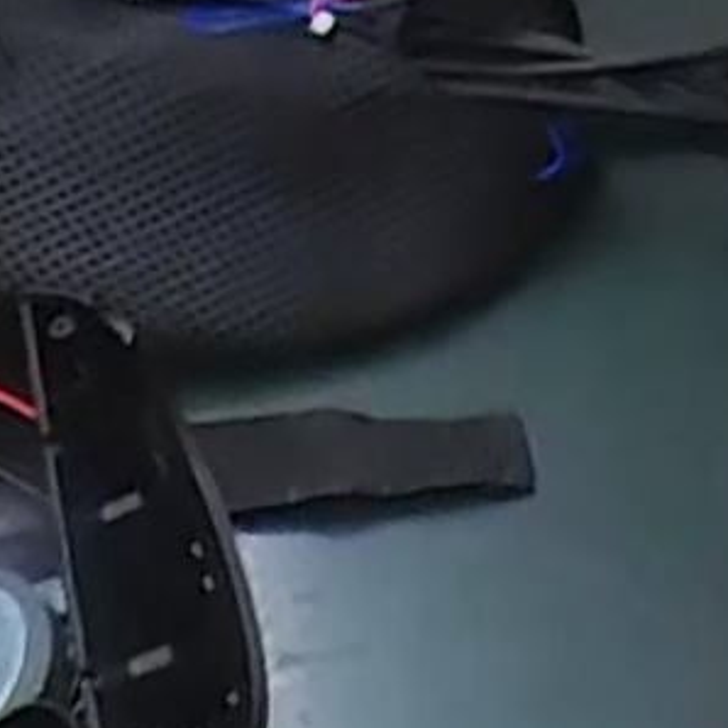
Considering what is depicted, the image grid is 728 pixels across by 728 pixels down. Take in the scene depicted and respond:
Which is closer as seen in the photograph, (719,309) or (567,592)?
(567,592)

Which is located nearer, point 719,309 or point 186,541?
point 186,541

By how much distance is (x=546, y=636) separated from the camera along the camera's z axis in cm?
37.2

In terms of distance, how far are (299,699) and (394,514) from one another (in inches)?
2.22

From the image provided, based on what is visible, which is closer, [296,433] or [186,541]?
[186,541]

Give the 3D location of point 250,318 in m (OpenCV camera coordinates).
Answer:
(-0.030, -0.012, 0.431)

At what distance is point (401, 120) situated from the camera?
1.449 feet

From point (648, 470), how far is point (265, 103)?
0.447ft

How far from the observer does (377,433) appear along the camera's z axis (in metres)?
0.409

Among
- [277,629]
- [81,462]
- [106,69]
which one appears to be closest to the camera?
[81,462]

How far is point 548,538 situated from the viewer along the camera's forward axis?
1.292ft

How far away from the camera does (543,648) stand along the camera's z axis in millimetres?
370

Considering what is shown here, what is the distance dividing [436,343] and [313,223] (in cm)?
4.5

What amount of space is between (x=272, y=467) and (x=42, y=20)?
13.1 cm

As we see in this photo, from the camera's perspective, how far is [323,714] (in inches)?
14.17

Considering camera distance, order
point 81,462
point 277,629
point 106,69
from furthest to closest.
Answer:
point 106,69
point 277,629
point 81,462

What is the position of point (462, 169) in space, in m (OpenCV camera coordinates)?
(0.027, -0.052, 0.446)

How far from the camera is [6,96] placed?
0.426 m

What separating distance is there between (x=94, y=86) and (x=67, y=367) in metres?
0.120

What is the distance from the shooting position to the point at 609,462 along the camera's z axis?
410 mm

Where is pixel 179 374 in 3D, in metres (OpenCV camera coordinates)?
(-0.047, 0.003, 0.421)

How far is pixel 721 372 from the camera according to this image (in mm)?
432

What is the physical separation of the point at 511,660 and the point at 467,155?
146 millimetres
